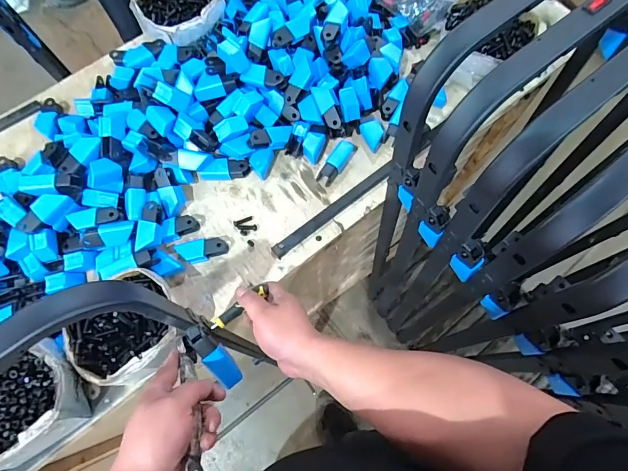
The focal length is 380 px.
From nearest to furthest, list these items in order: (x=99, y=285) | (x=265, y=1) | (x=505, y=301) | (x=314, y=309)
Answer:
1. (x=99, y=285)
2. (x=505, y=301)
3. (x=265, y=1)
4. (x=314, y=309)

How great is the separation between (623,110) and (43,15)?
2589mm

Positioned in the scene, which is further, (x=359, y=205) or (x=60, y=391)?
(x=359, y=205)

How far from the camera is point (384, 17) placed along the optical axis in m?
0.806

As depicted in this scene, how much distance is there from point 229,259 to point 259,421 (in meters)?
0.844

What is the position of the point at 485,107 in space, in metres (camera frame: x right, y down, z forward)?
(0.172, -0.129, 0.380)

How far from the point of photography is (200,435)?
0.402 meters

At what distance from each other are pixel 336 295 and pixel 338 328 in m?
0.122

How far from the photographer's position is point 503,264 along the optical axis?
447 mm

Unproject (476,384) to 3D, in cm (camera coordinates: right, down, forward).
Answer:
(14.1, 12.9, 32.8)

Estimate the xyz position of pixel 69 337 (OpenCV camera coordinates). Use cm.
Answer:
(-35.8, 14.9, 55.4)

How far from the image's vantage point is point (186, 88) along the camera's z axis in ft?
2.279

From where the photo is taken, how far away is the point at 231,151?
67.7cm

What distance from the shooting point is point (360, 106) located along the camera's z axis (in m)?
0.705

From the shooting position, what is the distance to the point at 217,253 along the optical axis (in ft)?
2.155

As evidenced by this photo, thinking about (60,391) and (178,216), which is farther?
(178,216)

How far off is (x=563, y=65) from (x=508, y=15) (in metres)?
0.532

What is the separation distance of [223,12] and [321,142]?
353mm

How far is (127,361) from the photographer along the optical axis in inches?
21.27

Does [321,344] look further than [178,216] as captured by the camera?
No

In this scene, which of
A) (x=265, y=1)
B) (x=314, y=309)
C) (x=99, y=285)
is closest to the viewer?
(x=99, y=285)

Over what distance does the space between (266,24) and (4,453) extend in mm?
784

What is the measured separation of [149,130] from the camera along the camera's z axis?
663mm
